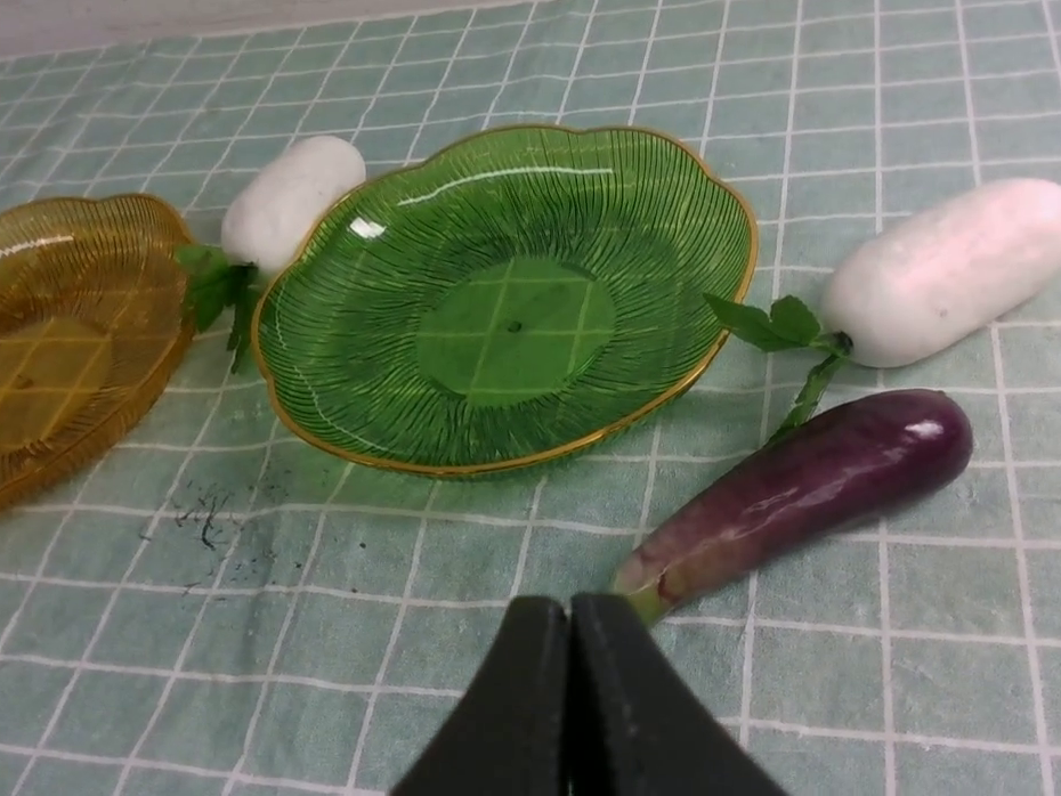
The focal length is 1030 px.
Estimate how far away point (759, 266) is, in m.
0.523
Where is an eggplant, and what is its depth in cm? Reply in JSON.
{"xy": [869, 457], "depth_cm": 38.5}
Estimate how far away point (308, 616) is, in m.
0.437
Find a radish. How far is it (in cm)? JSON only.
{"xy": [976, 252], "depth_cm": 43.4}
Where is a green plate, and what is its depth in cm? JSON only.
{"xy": [484, 318], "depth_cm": 54.3}
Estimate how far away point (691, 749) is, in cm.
8.2
